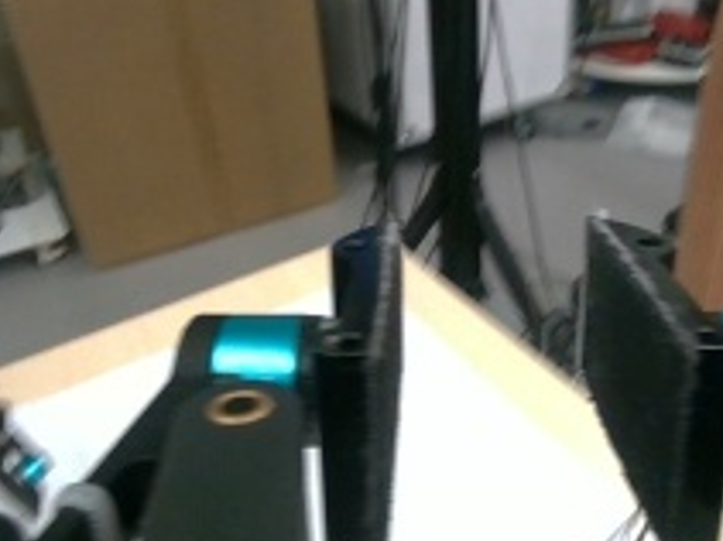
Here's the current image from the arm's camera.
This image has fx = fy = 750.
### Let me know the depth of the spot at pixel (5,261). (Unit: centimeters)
216.8 centimeters

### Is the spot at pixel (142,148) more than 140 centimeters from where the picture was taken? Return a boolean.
True

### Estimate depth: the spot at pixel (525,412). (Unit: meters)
0.602 meters

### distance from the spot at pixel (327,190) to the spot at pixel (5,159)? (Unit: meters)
0.953 meters

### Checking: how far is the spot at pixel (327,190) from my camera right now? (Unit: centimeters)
227.3 centimeters

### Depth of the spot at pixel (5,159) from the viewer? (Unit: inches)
89.6 inches

